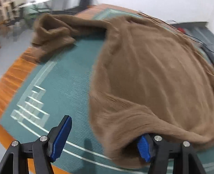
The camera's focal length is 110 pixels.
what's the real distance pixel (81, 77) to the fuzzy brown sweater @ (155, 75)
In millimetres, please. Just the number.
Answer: 168
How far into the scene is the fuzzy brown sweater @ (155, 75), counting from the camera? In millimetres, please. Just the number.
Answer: 236
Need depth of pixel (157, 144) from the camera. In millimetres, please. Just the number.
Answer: 67
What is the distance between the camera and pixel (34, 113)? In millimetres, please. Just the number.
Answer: 158
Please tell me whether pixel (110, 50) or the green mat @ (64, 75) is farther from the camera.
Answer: pixel (110, 50)
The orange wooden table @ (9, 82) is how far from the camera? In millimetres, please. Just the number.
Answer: 187
